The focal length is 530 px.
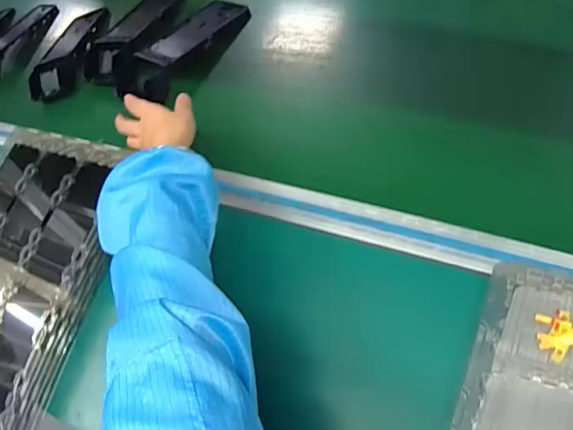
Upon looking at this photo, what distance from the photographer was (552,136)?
0.954 m

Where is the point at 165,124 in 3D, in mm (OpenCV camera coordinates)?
(-132, -98, 561)

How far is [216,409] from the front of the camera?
31.5 cm

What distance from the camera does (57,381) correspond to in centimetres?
54.7

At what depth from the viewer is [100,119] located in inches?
30.37

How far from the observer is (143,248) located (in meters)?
0.410

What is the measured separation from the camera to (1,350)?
104.0cm

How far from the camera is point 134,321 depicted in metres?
0.365

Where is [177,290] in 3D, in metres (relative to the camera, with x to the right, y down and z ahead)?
(-0.082, 0.054, 0.385)

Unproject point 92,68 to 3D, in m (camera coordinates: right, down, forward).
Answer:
(-0.310, -0.228, 0.775)

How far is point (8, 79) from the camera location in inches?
35.95

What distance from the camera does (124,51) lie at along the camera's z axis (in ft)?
2.465
